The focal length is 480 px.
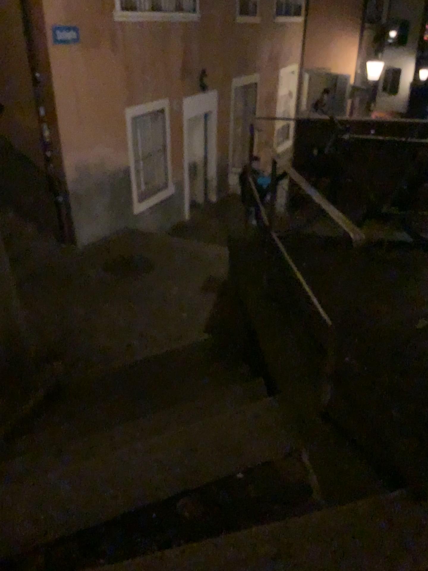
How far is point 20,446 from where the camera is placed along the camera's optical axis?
2346mm

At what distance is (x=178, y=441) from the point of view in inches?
80.4

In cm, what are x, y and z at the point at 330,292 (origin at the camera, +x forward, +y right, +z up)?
(312, 76, -8)

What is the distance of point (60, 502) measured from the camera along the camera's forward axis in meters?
1.73

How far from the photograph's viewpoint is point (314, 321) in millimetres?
2771

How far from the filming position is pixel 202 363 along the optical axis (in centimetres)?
359

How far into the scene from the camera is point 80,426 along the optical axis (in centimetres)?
252

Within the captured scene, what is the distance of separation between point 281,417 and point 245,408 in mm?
203

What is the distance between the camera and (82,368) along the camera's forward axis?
169 inches

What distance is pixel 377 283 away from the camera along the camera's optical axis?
3211 millimetres

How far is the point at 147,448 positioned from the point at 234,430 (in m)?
0.38

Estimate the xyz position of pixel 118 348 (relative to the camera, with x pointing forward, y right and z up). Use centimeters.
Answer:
(477, -95, -69)

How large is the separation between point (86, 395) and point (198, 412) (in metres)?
1.16

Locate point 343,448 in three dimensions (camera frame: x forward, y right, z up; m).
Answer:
(1.96, 0.54, -0.69)

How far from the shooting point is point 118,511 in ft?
5.57

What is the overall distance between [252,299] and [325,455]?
130cm
